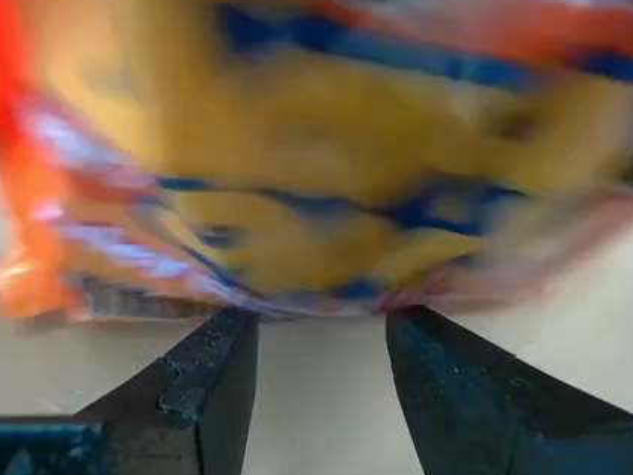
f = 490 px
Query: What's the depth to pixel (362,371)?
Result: 12.6 cm
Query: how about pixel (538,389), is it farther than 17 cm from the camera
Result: no
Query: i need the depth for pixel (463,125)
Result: 5.7 cm
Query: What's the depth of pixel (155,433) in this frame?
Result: 4.5 cm
